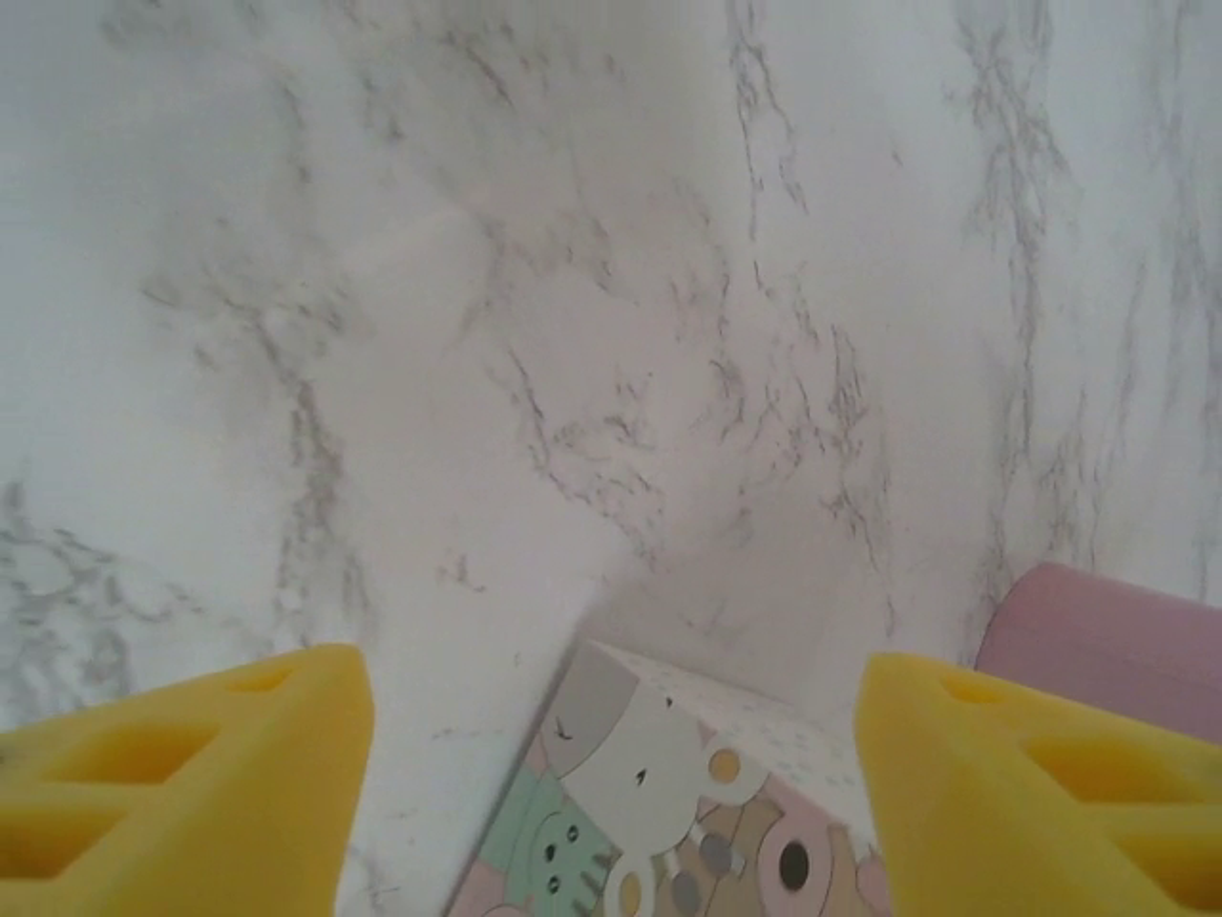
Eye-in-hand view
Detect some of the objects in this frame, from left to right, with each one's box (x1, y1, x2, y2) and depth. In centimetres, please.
- cartoon animal box: [449, 642, 890, 917], 17.9 cm
- pink cylinder: [978, 564, 1222, 743], 31.1 cm

